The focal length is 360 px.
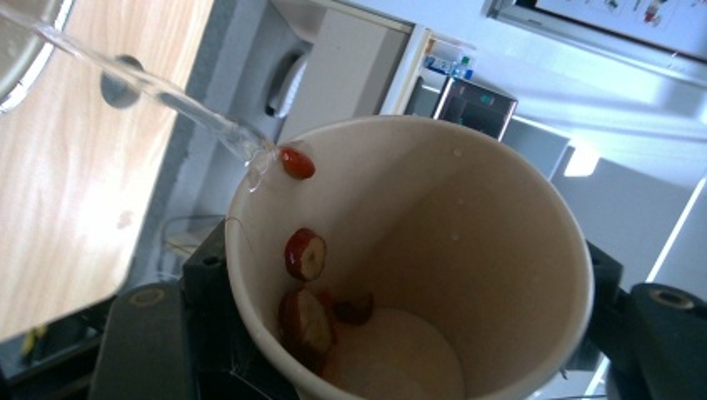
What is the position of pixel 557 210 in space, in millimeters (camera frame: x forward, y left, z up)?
(79, -45, -2)

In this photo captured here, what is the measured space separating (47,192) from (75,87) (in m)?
0.093

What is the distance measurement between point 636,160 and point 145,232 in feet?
7.777

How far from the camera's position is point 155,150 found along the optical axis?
41.1cm

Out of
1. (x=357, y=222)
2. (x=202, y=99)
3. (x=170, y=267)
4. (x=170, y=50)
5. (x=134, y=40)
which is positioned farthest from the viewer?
(x=170, y=267)

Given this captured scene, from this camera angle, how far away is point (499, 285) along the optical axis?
0.320ft

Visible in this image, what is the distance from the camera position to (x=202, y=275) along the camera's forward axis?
70 mm

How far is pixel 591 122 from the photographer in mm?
1639

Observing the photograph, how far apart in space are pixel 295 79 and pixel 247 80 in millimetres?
353

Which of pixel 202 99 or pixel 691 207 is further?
pixel 691 207

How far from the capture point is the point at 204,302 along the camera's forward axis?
0.071 m

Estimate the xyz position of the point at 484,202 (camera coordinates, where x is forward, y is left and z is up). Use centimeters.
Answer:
(10.1, -3.7, -0.1)

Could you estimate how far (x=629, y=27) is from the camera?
47.79 inches

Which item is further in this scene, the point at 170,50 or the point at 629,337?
the point at 170,50

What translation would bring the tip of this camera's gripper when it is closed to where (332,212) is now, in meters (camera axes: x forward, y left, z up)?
(0.006, 0.015, 0.002)

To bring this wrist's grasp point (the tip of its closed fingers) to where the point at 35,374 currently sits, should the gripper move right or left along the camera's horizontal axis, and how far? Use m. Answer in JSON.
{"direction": "left", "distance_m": 0.061}

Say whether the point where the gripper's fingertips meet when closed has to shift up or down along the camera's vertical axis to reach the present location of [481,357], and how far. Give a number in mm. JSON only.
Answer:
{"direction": "down", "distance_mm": 41}

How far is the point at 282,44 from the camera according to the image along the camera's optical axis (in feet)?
6.004

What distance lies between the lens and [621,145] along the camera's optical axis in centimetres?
177.5

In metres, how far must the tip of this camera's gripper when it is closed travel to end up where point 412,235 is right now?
0.025

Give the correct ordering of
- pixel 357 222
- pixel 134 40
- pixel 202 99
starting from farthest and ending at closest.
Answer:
pixel 202 99, pixel 134 40, pixel 357 222

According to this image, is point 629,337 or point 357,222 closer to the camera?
point 629,337

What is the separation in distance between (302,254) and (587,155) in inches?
90.92

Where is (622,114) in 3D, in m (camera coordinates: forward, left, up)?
(1.414, -1.063, 0.337)

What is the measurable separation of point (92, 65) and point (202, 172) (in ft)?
4.559

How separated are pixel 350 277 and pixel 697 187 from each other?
250.2cm

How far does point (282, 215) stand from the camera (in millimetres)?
96
